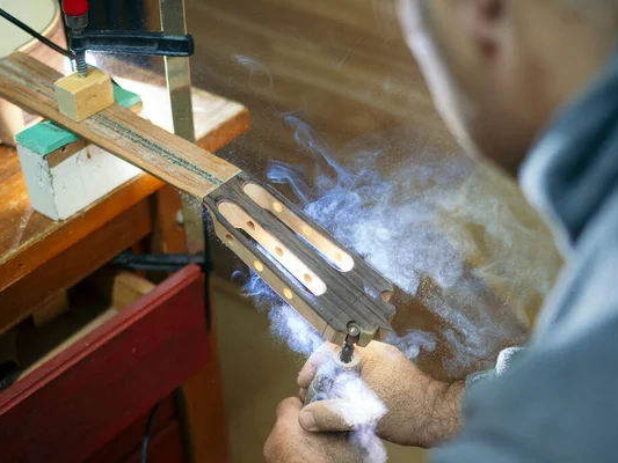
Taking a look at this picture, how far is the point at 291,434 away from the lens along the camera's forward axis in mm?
774

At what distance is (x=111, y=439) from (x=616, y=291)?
3.14ft

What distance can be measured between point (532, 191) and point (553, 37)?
0.07m

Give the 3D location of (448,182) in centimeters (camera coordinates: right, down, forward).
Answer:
(15, -5, 79)

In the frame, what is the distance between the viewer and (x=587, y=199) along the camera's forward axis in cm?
31

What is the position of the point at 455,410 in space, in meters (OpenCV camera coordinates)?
(0.16, 0.20, 0.81)

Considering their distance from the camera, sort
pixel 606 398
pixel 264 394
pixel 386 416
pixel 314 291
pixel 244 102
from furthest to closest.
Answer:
1. pixel 264 394
2. pixel 244 102
3. pixel 386 416
4. pixel 314 291
5. pixel 606 398

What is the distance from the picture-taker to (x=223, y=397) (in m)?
1.33

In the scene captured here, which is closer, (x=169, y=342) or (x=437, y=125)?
(x=437, y=125)

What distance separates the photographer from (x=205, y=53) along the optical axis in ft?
3.04

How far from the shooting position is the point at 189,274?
979 millimetres

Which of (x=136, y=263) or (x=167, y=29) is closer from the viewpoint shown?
(x=167, y=29)

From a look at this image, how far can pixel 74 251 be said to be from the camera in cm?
95

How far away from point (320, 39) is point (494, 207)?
26cm

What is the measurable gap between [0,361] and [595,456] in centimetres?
93

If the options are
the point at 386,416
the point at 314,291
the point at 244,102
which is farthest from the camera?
the point at 244,102

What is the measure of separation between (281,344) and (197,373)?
0.26 meters

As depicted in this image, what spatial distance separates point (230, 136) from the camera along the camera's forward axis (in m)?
1.01

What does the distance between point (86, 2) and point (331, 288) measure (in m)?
0.40

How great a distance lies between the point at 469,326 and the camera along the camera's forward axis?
842 millimetres

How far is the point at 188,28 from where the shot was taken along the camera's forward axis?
34.8 inches

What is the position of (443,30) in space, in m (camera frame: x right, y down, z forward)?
(0.07, -0.10, 0.36)

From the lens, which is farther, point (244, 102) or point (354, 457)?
point (244, 102)
